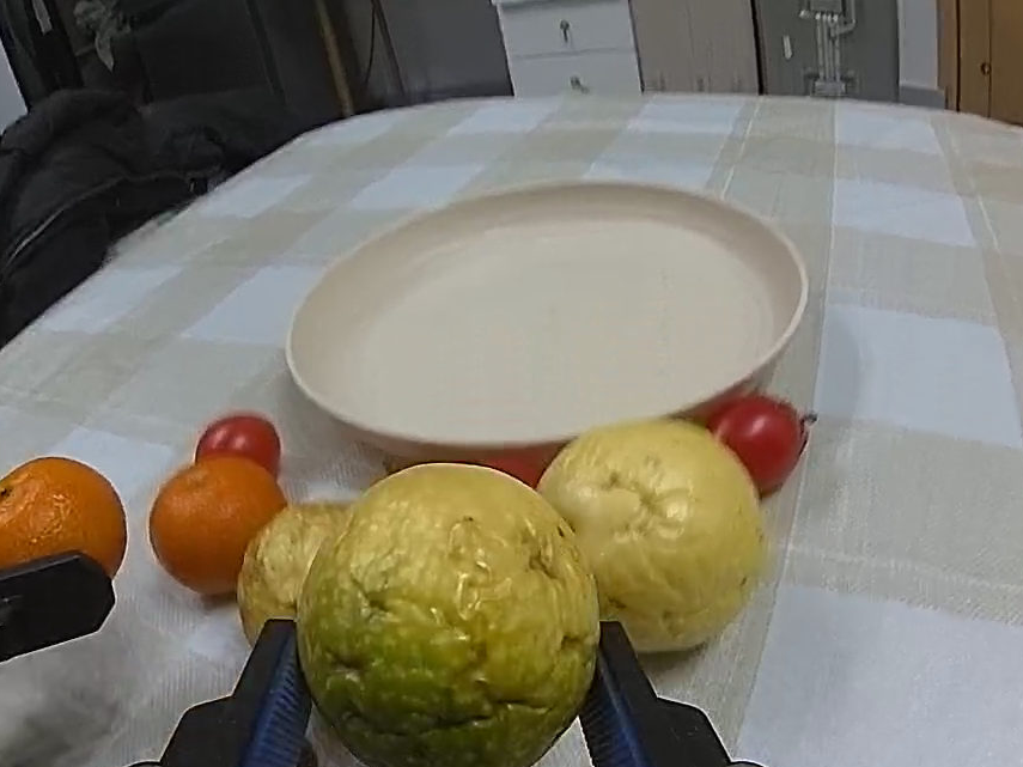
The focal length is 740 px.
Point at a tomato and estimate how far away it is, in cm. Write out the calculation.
Location: (259, 438)
Edge pixels: (203, 433), (281, 447)
Size in the image = sqrt((281 - 203)^2 + (447 - 433)^2) = 79 px
Real size ≈ 3.0 cm
Depth = focal length * real size / size in the image = 740 * 3.0 / 79 = 28.1 cm
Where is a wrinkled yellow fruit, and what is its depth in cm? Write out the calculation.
Location: (278, 557)
Edge pixels: (244, 629), (314, 502)
Size in the image = sqrt((314 - 244)^2 + (629 - 502)^2) = 145 px
Real size ≈ 3.7 cm
Depth = focal length * real size / size in the image = 740 * 3.7 / 145 = 18.9 cm
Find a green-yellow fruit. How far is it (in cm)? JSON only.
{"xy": [451, 616], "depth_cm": 10.2}
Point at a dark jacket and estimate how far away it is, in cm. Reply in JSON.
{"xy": [32, 211], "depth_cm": 81.1}
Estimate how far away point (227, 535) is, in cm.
21.4
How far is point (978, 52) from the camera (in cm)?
164.8
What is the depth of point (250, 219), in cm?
52.4
